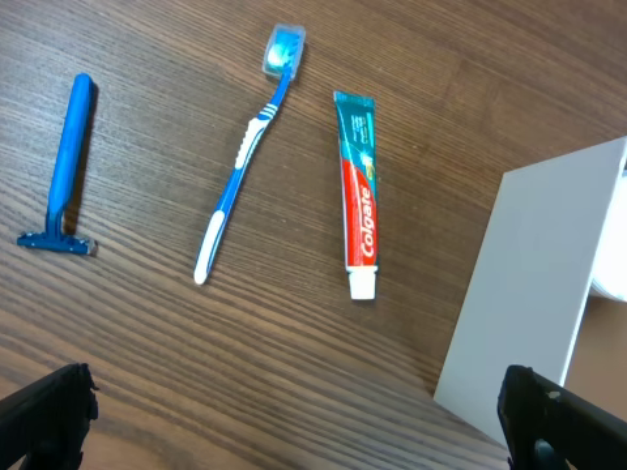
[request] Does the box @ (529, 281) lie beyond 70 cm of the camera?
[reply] no
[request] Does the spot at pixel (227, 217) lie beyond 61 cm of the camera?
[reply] no
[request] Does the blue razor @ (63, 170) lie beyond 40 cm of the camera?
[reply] no
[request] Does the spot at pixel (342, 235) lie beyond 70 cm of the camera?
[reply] no
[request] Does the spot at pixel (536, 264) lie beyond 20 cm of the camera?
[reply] yes
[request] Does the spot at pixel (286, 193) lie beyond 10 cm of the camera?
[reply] yes
